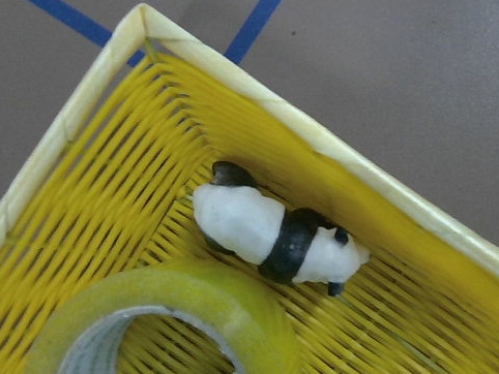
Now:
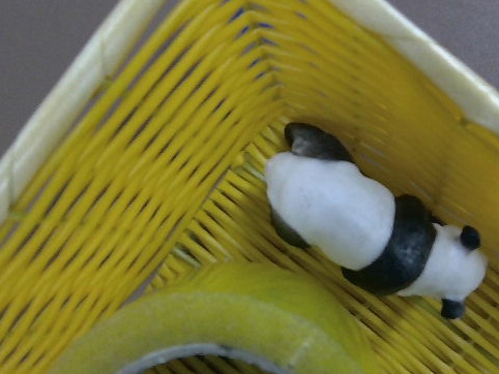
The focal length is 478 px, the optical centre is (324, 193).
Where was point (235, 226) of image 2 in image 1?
[184, 244]
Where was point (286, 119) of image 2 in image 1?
[213, 159]
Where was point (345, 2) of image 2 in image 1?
[224, 77]
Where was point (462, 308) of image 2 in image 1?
[342, 288]
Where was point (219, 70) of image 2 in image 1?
[154, 128]
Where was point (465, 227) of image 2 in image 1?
[339, 227]
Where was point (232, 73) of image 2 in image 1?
[164, 129]
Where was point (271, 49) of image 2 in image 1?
[189, 110]
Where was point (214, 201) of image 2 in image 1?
[166, 226]
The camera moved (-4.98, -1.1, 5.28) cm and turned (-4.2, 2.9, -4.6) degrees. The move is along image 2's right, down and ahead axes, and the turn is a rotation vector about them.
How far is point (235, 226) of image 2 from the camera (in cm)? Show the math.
Match in image 1: (184, 244)
Lens distortion: small
With the camera's turn undone = (184, 244) rotated by (4.2, -2.9, 4.6) degrees = (156, 197)
Parallax in x = 156 - 235 = -79 px
Pixels from centre = 156 - 324 = -168 px
Depth = (focal length * move right - pixels from centre * move ahead) / parallax = (478 * (-4.98) - (-168) * 5.28) / (-79) = (-2380.44 - (-887.04)) / (-79) = -1493.4 / (-79) = 18.9 cm
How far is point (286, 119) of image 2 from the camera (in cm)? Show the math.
Match in image 1: (213, 159)
Lens distortion: small
With the camera's turn undone = (213, 159) rotated by (4.2, -2.9, 4.6) degrees = (191, 113)
Parallax in x = 191 - 286 = -95 px
Pixels from centre = 191 - 324 = -133 px
Depth = (focal length * move right - pixels from centre * move ahead) / parallax = (478 * (-4.98) - (-133) * 5.28) / (-95) = (-2380.44 - (-702.24)) / (-95) = -1678.2 / (-95) = 17.7 cm
